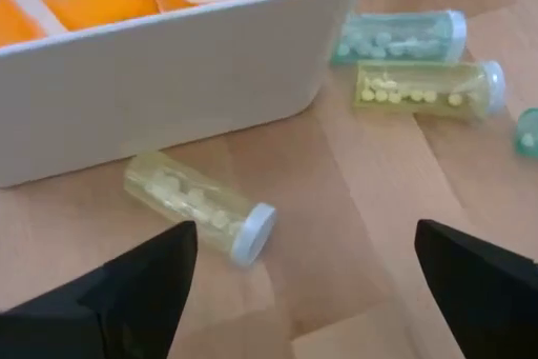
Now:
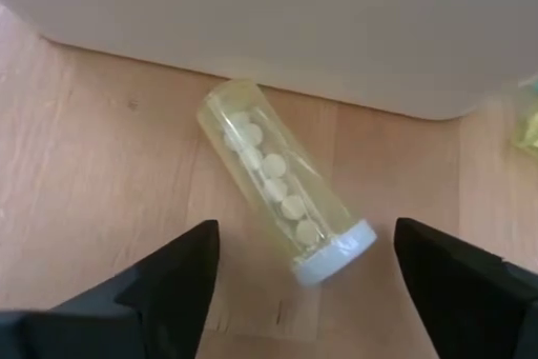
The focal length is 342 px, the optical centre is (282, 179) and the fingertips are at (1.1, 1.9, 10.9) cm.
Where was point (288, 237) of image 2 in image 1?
[223, 240]
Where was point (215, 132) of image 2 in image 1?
[146, 194]
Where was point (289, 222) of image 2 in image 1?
[220, 230]
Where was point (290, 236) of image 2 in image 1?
[223, 239]
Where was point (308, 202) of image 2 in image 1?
[226, 211]
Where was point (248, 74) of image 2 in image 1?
[149, 145]
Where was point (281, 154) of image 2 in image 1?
[196, 188]
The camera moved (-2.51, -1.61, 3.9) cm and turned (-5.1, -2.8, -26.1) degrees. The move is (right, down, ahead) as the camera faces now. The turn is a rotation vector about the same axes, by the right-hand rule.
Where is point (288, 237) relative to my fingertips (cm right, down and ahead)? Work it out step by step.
Match in image 1: (223, 240)
Lens distortion: small
Corrected for the turn = (223, 240) rotated by (5.1, 2.8, 26.1) degrees = (226, 182)
Parallax in x = 226 - 288 = -62 px
Pixels from centre = 226 - 282 = -56 px
Depth = (focal length × move right - pixels from centre × move ahead) / parallax = (342 × (-2.51) - (-56) × 3.9) / (-62) = (-858.42 - (-218.4)) / (-62) = -640.02 / (-62) = 10.3 cm
Right of the camera = (x - centre x) × depth / focal length = (288 - 282) × 10.3 / 342 = 0.2 cm
Down from the camera = (y - centre y) × depth / focal length = (237 - 179) × 10.3 / 342 = 1.7 cm
From the fingertips = (right, down, depth) - fingertips = (0.2, 1.7, 10.3) - (1.1, 1.9, 10.9) = (-0.9, -0.2, -0.6) cm
Between the fingers? yes
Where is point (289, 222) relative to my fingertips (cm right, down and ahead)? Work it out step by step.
Match in image 1: (220, 230)
Lens distortion: small
Corrected for the turn = (220, 230) rotated by (5.1, 2.8, 26.1) degrees = (228, 172)
Parallax in x = 228 - 289 = -61 px
Pixels from centre = 228 - 282 = -54 px
Depth = (focal length × move right - pixels from centre × move ahead) / parallax = (342 × (-2.51) - (-54) × 3.9) / (-61) = (-858.42 - (-210.6)) / (-61) = -647.82 / (-61) = 10.6 cm
Right of the camera = (x - centre x) × depth / focal length = (289 - 282) × 10.6 / 342 = 0.2 cm
Down from the camera = (y - centre y) × depth / focal length = (222 - 179) × 10.6 / 342 = 1.3 cm
From the fingertips = (right, down, depth) - fingertips = (0.2, 1.3, 10.6) - (1.1, 1.9, 10.9) = (-0.9, -0.6, -0.3) cm
Between the fingers? yes
